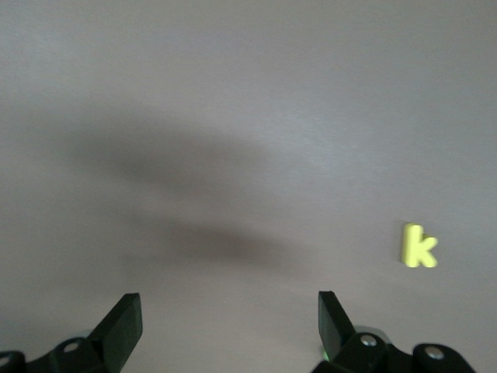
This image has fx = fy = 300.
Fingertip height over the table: 67 mm.
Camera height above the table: 222 mm.
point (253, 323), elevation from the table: 0 mm.
